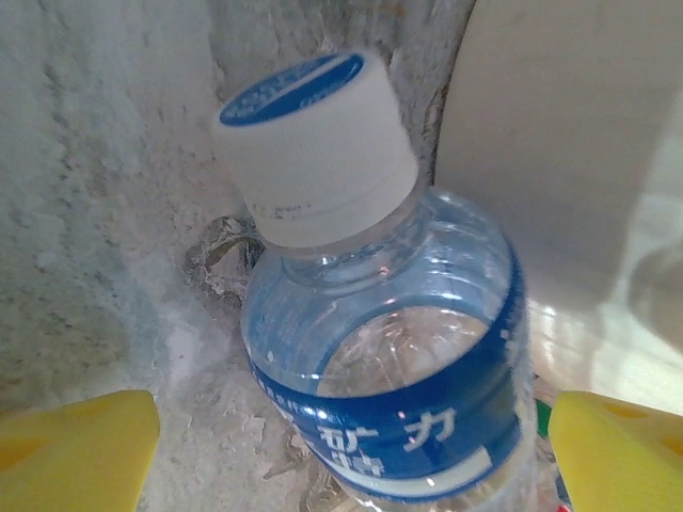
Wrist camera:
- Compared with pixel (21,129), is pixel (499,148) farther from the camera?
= Yes.
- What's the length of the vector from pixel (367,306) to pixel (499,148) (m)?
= 0.063
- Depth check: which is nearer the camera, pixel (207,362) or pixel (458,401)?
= pixel (458,401)
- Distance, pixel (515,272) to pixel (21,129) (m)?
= 0.095
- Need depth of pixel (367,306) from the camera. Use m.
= 0.084
